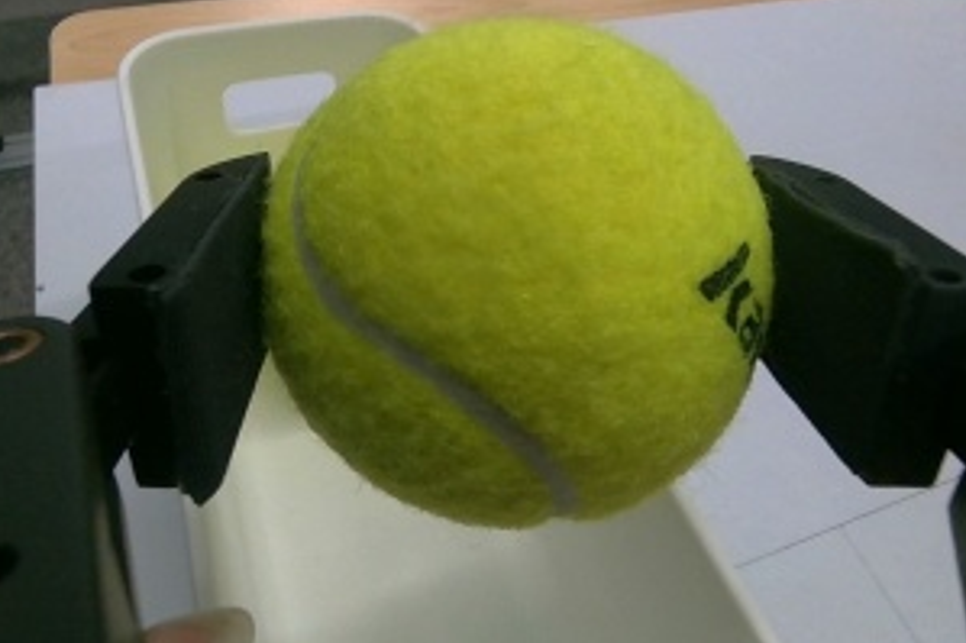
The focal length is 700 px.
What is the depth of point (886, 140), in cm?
38.3
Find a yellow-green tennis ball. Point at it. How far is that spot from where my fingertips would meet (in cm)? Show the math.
Where the fingertips would meet: pixel (492, 234), depth ≈ 10.8 cm
Yellow-green tennis ball: pixel (515, 240), depth ≈ 6.0 cm
Ahead = object depth − fingertip depth = 6.0 − 10.8 = -4.8 cm
Right of the fingertips ≈ 0.0 cm
Down from the fingertips ≈ 0.3 cm
Distance = √(ahead² + right² + down²) = √((-4.8)² + 0.0² + 0.3²) = 4.8 cm
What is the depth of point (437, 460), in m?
0.068
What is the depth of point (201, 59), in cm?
23.4
